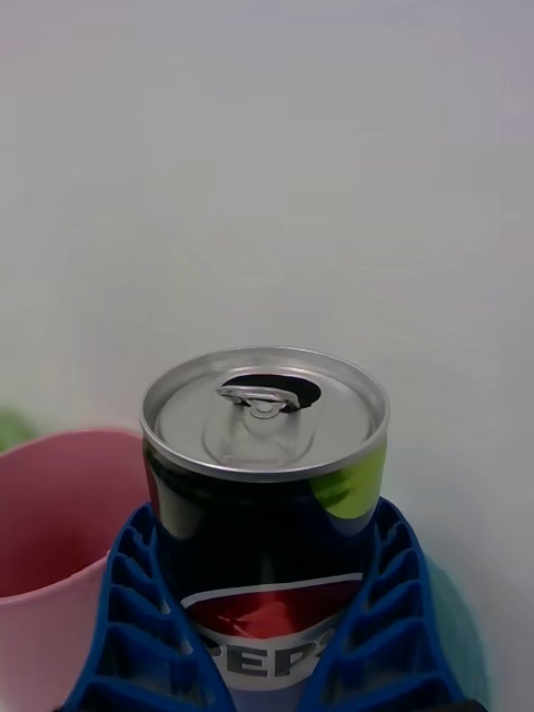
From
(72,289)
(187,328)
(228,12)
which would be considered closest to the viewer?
(228,12)

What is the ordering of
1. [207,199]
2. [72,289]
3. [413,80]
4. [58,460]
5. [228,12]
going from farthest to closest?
[58,460] > [72,289] > [207,199] > [228,12] > [413,80]

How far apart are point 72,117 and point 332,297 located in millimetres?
202

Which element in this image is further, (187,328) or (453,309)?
(187,328)

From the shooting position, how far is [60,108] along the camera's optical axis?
27.8 cm

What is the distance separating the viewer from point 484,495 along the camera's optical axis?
0.25m

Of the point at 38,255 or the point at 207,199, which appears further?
the point at 38,255

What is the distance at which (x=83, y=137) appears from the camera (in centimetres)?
27.9

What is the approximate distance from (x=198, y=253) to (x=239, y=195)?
0.153 ft

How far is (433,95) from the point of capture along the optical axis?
192mm

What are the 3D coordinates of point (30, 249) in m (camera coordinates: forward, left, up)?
(0.341, 0.182, 0.086)

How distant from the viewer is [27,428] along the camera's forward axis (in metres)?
0.46

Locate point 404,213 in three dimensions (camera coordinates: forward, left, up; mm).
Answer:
(214, -70, 72)

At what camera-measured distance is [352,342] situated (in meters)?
0.25

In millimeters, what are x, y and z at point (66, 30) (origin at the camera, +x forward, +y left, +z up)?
(255, 116, 194)

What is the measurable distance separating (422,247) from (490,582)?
0.21 meters

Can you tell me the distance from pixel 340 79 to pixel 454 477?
222 mm

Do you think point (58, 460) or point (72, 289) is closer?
point (72, 289)

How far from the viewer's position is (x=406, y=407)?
0.830ft

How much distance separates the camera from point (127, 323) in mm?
326

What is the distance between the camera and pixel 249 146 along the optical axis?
9.24 inches

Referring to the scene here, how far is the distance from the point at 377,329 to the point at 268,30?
0.522 feet

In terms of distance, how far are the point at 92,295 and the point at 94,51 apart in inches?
6.14
